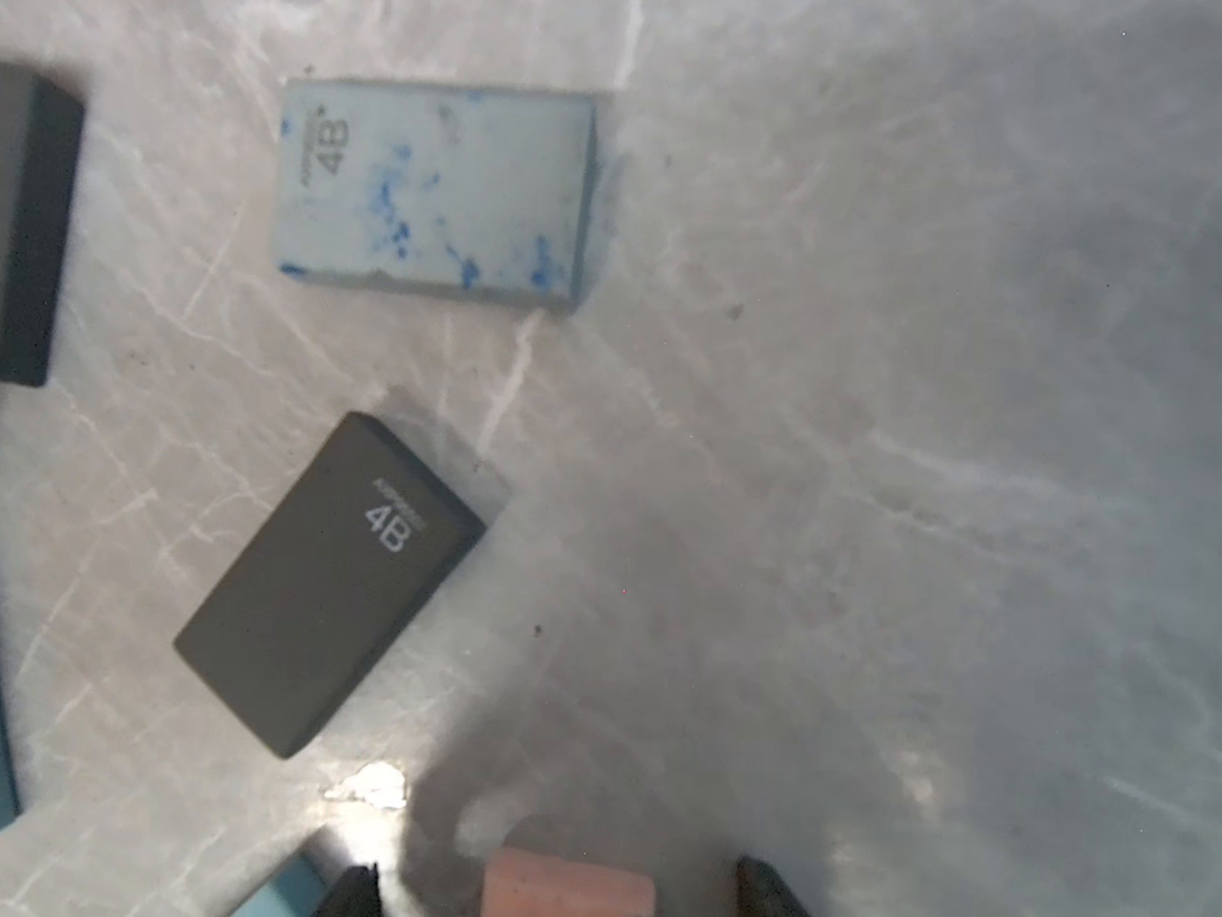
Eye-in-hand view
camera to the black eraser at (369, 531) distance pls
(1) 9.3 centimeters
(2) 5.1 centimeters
1

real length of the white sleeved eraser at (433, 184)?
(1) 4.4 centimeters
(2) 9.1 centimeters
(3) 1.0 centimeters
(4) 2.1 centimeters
1

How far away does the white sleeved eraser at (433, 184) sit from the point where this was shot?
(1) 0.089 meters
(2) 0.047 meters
1

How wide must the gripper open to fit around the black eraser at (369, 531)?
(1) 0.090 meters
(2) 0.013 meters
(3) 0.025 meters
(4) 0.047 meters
3

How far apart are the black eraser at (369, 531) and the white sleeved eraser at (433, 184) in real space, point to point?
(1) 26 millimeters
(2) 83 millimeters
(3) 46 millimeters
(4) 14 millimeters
3

